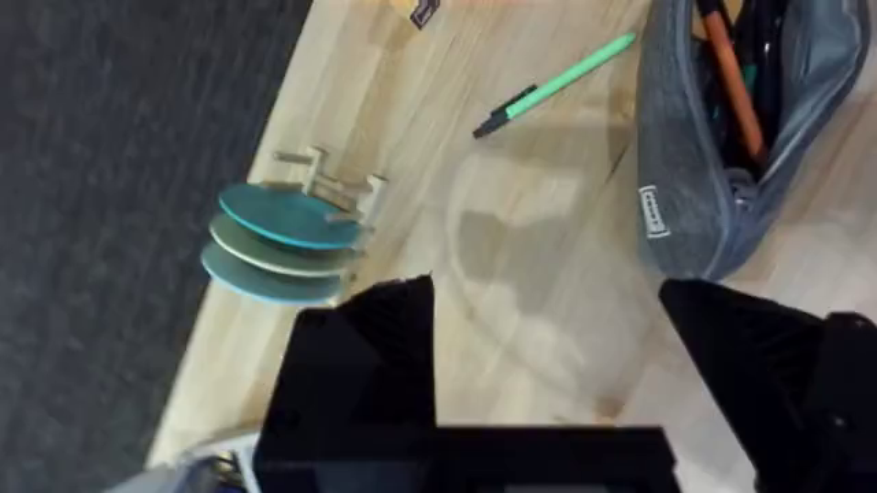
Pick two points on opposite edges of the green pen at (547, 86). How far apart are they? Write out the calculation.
Real size ≈ 14.5 cm
Opposite edges: (473, 133), (633, 33)
Size in the image = √((633 - 473)² + (133 - 33)²) = 189 px
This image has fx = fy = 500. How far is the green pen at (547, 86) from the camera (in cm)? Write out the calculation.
Distance from the camera = focal length · real size / size in the image = 500 · 14.5 / 189 = 38.4 cm
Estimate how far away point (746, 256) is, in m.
0.34
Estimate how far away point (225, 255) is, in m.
0.38
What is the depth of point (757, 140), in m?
0.33
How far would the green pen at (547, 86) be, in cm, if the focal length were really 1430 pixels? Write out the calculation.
Distance from the camera = focal length · real size / size in the image = 1430 · 14.5 / 189 = 109.7 cm
